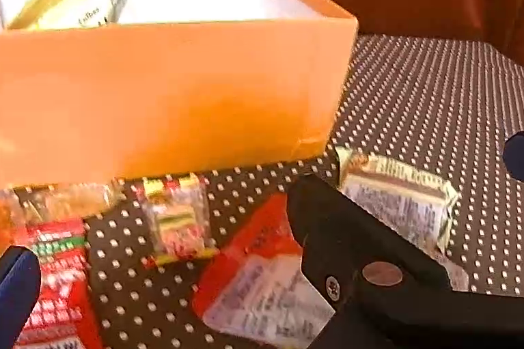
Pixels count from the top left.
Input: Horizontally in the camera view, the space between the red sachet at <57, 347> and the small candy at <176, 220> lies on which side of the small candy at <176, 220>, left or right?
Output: left
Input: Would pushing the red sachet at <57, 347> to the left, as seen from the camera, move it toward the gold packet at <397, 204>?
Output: no
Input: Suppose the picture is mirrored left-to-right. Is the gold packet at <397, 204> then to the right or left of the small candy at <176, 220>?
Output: left
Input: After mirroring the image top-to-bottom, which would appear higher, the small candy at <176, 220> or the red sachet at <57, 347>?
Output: the red sachet
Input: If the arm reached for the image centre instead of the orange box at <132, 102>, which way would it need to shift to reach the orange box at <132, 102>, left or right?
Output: left
